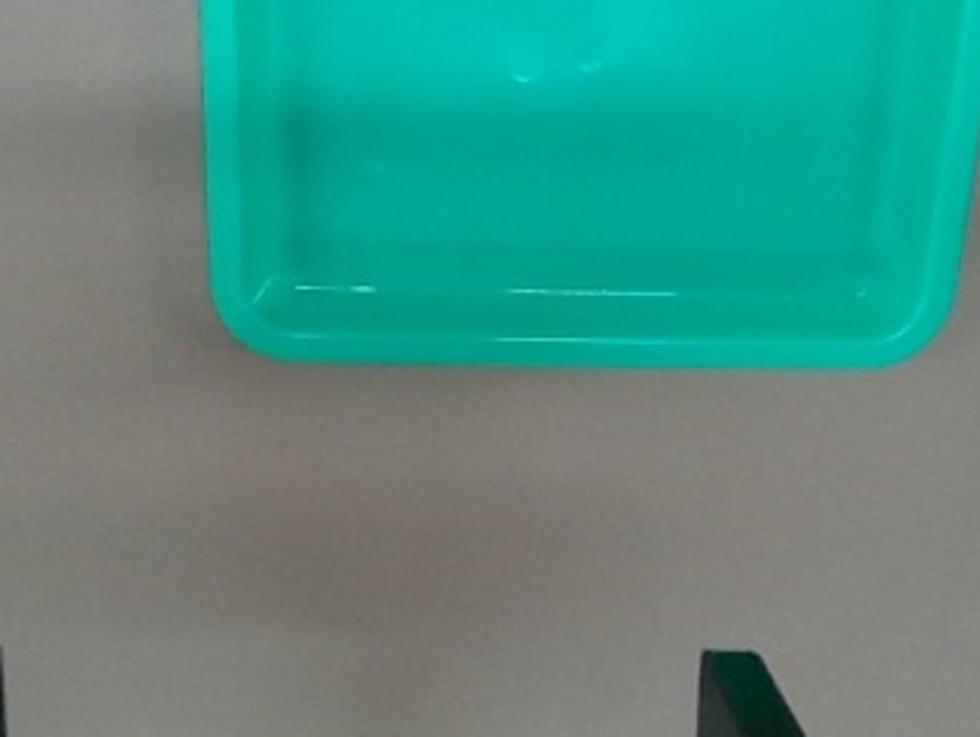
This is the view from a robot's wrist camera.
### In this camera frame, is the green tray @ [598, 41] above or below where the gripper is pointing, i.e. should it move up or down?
up

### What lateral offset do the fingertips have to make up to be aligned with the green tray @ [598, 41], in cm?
8.4 right

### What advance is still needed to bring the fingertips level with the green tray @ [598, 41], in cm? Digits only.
36.5

